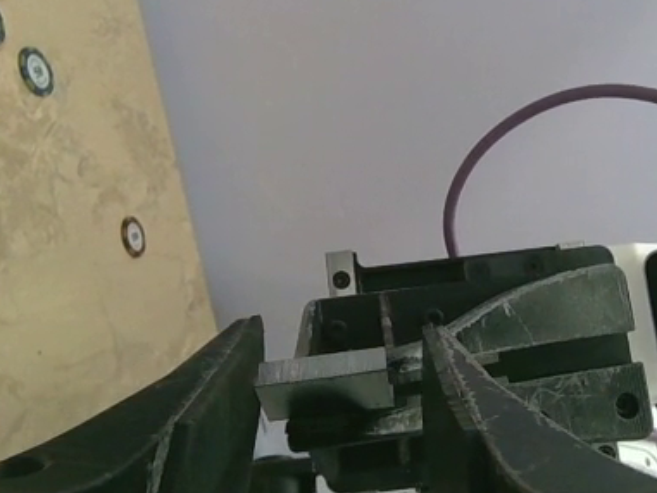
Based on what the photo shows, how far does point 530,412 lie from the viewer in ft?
0.30

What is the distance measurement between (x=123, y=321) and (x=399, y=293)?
1.481 ft

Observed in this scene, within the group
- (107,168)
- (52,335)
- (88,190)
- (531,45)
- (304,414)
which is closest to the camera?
(304,414)

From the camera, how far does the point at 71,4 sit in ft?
2.03

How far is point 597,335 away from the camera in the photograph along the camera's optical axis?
0.651ft

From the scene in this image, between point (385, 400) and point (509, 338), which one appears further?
point (509, 338)

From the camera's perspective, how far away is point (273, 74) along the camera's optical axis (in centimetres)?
79.0

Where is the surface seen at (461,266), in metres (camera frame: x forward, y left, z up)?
(0.224, -0.045, -0.007)

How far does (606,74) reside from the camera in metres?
0.73

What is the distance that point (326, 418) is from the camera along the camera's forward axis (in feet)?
0.47

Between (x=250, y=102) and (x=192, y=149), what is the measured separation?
0.09 meters

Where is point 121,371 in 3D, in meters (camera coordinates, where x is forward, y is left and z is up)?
(0.593, 0.177, -0.107)

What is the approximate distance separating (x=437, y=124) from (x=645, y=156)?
0.786 ft

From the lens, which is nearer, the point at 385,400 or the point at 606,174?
the point at 385,400

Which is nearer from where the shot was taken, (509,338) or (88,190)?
(509,338)

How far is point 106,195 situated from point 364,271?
44.4 cm

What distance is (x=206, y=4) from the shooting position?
2.589ft

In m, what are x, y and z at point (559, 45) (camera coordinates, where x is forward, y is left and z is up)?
(0.730, -0.259, 0.226)

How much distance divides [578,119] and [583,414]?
2.025 ft

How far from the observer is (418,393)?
157 mm

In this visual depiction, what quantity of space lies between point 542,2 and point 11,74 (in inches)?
21.28

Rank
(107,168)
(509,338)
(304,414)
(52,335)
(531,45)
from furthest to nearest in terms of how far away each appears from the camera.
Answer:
(531,45)
(107,168)
(52,335)
(509,338)
(304,414)

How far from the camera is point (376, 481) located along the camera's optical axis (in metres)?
0.21
